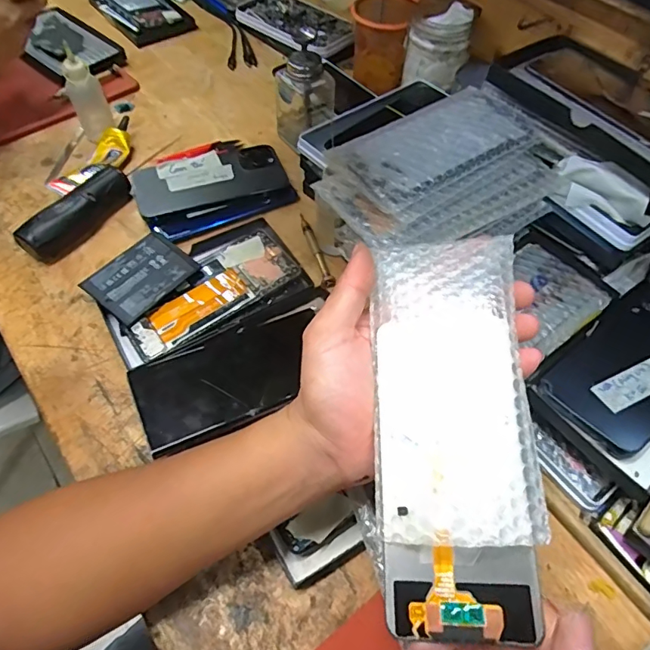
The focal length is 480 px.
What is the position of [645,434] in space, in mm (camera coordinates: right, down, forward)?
(218, 75, 324)

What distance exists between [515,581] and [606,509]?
162 millimetres

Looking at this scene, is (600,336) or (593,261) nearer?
(600,336)

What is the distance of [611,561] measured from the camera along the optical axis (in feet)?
1.04

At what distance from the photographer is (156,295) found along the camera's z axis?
16.40 inches

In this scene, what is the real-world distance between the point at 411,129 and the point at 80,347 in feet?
1.08

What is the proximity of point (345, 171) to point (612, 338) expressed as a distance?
24.8cm

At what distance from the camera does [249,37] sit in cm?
67.1

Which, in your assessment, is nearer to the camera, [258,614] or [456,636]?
[456,636]

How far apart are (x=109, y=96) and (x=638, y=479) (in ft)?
2.18

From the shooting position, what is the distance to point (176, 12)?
2.189 ft

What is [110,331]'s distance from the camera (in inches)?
15.95

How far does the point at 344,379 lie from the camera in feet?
0.82

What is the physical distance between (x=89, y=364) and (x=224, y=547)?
20.6 cm

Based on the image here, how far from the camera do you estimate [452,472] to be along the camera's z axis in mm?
259

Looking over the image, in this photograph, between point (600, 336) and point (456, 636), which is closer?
point (456, 636)

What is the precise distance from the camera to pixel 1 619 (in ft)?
0.80

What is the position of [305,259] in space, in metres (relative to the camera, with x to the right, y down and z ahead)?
(-0.019, -0.065, 0.472)

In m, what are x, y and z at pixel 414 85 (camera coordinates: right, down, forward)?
(0.099, -0.264, 0.525)

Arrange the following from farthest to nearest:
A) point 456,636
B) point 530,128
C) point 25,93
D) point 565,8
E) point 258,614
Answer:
point 25,93, point 565,8, point 530,128, point 258,614, point 456,636

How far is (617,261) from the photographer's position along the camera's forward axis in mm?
439

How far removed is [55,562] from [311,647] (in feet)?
0.52

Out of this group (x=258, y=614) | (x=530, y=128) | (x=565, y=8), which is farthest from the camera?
(x=565, y=8)
